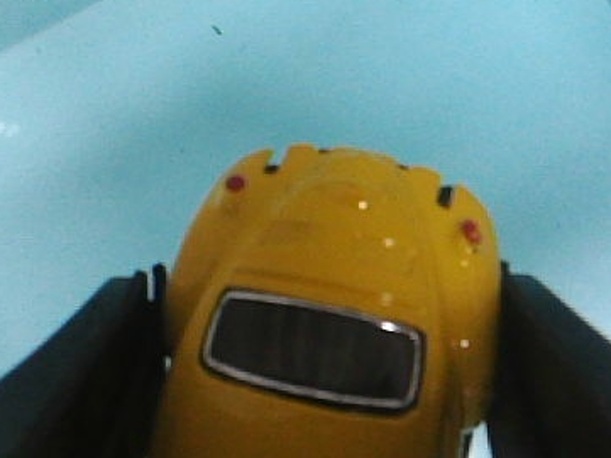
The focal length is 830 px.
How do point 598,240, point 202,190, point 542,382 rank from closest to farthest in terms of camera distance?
point 542,382 → point 598,240 → point 202,190

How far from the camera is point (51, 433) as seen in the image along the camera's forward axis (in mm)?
83

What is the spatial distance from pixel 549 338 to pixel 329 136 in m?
0.162

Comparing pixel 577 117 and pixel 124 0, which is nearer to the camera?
pixel 577 117

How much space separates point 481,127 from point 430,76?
22 millimetres

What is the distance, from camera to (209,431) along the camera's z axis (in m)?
0.100

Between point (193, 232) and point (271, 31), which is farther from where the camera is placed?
point (271, 31)

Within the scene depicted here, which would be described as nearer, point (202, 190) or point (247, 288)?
point (247, 288)

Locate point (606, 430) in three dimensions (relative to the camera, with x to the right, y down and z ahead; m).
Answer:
(0.028, 0.019, 0.081)

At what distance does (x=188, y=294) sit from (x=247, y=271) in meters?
0.013

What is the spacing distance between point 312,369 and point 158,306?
0.031 metres

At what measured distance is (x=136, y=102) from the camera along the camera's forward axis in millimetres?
265

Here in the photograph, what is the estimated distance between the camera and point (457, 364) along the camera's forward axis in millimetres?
108

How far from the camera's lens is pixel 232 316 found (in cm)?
10.1

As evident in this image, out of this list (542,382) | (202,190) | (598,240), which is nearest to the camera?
(542,382)

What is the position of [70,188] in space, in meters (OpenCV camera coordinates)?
(-0.076, -0.013, 0.269)

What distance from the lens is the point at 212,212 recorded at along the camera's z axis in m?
0.116

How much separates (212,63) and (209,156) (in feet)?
0.097

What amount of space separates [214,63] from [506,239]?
105mm

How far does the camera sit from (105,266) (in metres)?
0.267

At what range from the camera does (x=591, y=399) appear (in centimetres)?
8.5

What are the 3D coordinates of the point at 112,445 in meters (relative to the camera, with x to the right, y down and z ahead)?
(-0.023, 0.025, 0.101)

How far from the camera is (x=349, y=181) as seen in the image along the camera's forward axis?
0.110m
